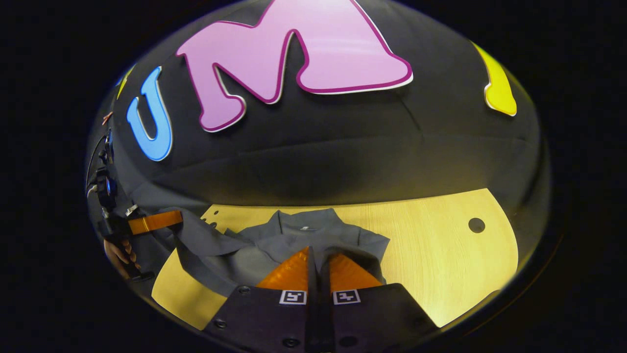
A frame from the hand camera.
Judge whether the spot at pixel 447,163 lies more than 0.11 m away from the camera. Yep
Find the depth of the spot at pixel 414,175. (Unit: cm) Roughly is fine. 28 cm
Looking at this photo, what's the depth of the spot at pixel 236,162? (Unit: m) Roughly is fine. 0.31 m
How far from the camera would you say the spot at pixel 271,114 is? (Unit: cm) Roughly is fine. 21 cm
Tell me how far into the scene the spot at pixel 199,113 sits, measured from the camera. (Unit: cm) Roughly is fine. 21 cm
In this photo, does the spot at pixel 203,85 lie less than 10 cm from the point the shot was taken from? Nope
